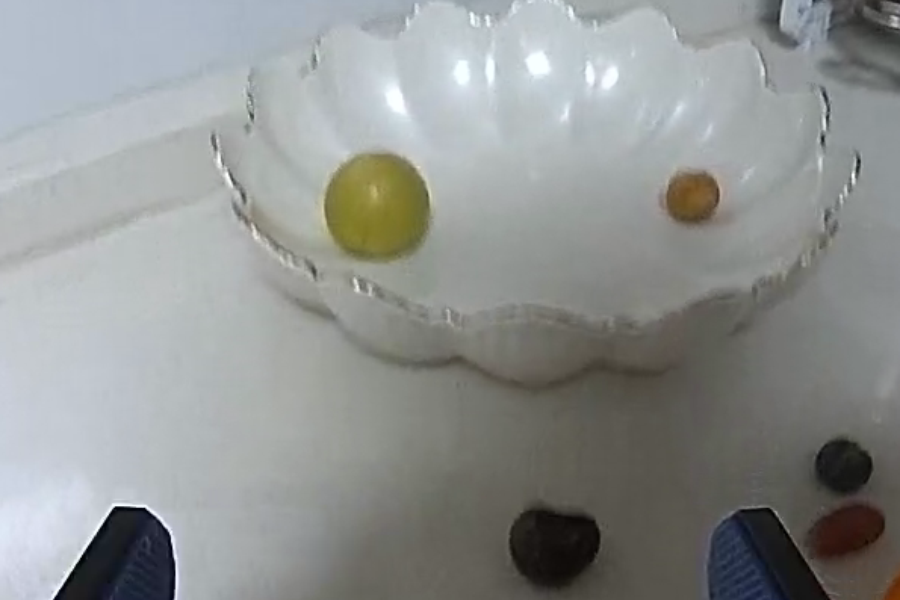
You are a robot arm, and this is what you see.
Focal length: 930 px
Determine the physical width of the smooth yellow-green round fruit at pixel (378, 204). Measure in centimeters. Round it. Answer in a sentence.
From the image, the width of the smooth yellow-green round fruit at pixel (378, 204) is estimated at 5 cm.

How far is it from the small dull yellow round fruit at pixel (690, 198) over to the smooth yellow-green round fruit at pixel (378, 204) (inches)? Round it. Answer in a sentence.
The small dull yellow round fruit at pixel (690, 198) and the smooth yellow-green round fruit at pixel (378, 204) sit about 6 in from each other.

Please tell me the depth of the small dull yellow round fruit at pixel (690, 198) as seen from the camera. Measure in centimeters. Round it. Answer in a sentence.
From the lens, the small dull yellow round fruit at pixel (690, 198) is about 43 cm away.

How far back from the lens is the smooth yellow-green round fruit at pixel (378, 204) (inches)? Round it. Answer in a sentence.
The smooth yellow-green round fruit at pixel (378, 204) sits 16 in from the camera.

